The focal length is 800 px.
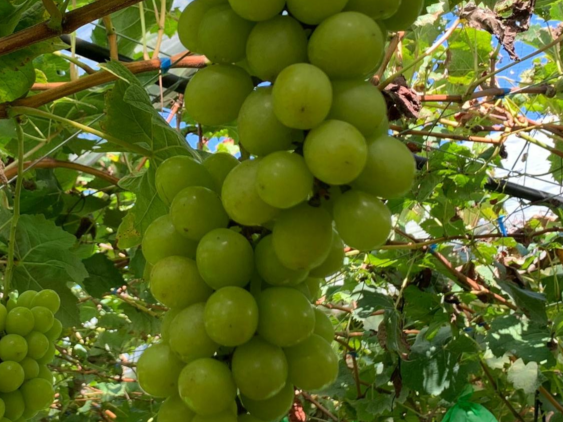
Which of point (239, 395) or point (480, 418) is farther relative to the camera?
point (480, 418)

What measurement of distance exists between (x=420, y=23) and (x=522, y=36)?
0.44 metres

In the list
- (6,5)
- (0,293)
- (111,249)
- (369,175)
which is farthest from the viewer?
(111,249)

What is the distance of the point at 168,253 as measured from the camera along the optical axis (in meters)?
0.68

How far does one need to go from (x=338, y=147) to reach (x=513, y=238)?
8.70ft

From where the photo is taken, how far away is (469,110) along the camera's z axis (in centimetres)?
243

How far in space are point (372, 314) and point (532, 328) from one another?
0.61 m

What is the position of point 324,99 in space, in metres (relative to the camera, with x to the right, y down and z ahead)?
(0.03, -0.08, 0.56)

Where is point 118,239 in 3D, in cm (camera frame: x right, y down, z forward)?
(-28, 5, 136)

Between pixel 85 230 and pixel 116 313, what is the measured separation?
2234 mm

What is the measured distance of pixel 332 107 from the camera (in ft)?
1.93

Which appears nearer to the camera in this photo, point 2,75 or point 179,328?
point 179,328

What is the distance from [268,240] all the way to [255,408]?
0.13 m

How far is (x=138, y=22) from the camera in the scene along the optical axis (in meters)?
2.25

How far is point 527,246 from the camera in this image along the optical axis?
10.9 feet

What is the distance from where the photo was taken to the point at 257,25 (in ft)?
2.05

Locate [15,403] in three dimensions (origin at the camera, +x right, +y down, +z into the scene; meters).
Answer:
(-0.40, 0.29, 1.18)

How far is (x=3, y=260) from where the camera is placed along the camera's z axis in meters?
2.10

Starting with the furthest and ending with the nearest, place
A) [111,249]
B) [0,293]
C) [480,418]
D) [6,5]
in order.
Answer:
[480,418]
[111,249]
[0,293]
[6,5]

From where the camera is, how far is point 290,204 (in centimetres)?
57

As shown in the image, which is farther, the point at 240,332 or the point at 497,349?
the point at 497,349

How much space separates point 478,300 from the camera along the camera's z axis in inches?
152

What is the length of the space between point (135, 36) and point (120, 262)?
94 cm
